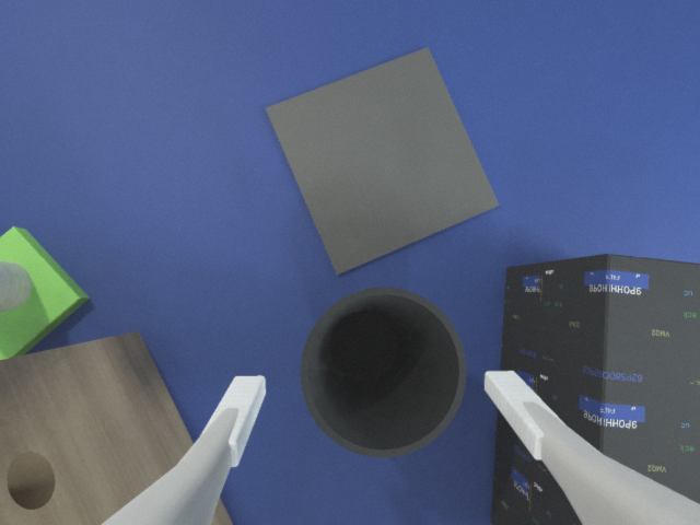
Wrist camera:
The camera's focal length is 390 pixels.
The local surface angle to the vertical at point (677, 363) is 90 deg.
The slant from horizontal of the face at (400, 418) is 82 deg.
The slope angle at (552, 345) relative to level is 90 deg.
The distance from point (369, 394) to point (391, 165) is 5.2 in.
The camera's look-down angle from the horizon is 84 deg.
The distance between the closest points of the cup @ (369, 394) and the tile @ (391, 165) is 0.8 in.
